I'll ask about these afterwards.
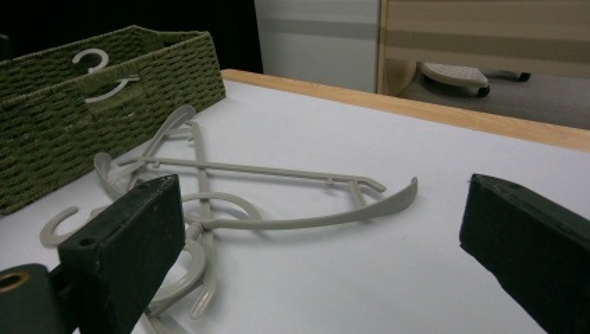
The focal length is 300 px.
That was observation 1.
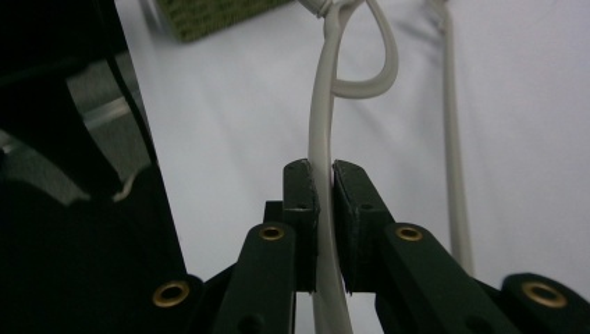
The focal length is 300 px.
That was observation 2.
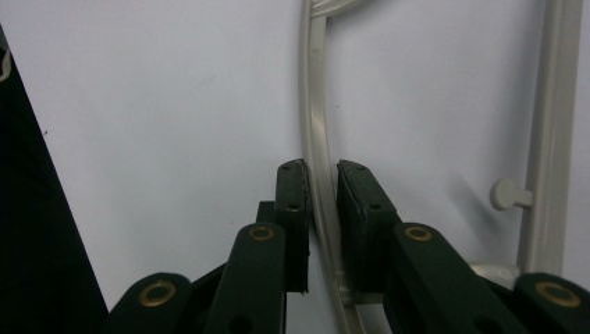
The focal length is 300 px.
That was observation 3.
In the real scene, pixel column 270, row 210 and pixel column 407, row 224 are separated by 35 mm, point to point.
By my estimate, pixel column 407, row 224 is 72 mm from the camera.
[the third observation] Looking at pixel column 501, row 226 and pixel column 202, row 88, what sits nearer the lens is pixel column 501, row 226.
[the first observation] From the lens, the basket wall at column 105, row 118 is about 418 mm away.
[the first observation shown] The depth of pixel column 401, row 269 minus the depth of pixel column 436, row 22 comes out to -1012 mm.
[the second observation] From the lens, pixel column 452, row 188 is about 205 mm away.
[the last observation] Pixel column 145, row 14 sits 131 mm from the camera.
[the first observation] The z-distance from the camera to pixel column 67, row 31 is 1024 mm.
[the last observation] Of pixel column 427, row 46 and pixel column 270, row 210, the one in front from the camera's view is pixel column 270, row 210.
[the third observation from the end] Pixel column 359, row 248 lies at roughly 275 mm from the camera.
